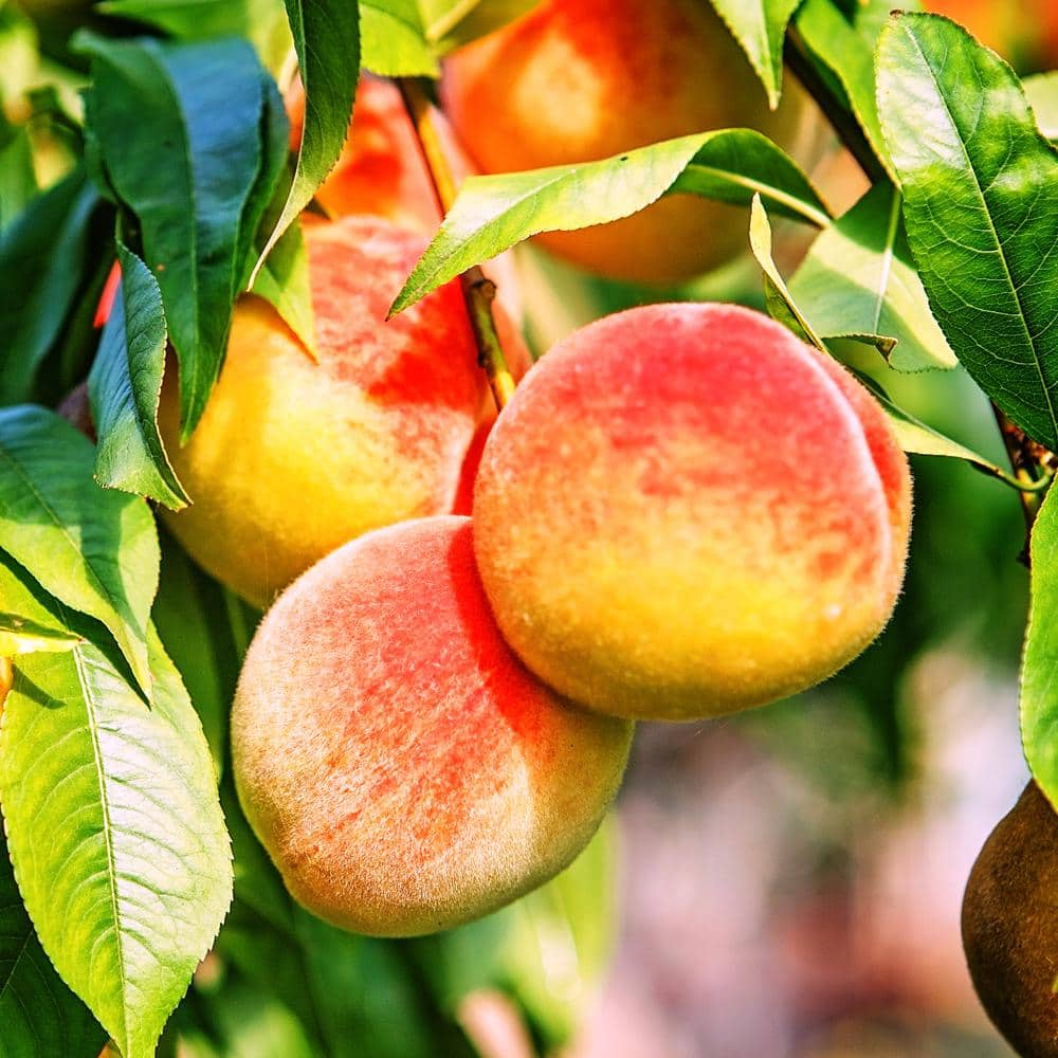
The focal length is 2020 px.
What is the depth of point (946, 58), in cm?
33.6
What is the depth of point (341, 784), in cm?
33.6
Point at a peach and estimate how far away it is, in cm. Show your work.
Position in the image: (690, 513)
Edge pixels: (474, 535), (909, 491)
Size in the image = sqrt((909 - 474)**2 + (535 - 491)**2) = 437 px
Actual size ~ 6.9 cm
Depth = focal length * actual size / size in the image = 2020 * 6.9 / 437 = 31.9 cm
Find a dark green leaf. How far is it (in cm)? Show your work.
Position in the image: (606, 196)
Edge pixels: (416, 266), (787, 158)
Size in the image = sqrt((787 - 416)**2 + (266 - 158)**2) = 386 px
Actual size ~ 6.8 cm
Depth = focal length * actual size / size in the image = 2020 * 6.8 / 386 = 35.6 cm
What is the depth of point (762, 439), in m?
0.312
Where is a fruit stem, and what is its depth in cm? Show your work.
Position in the image: (470, 277)
Edge pixels: (409, 77), (505, 404)
Size in the image = sqrt((505 - 409)**2 + (404 - 77)**2) = 341 px
Actual size ~ 6.5 cm
Depth = focal length * actual size / size in the image = 2020 * 6.5 / 341 = 38.5 cm
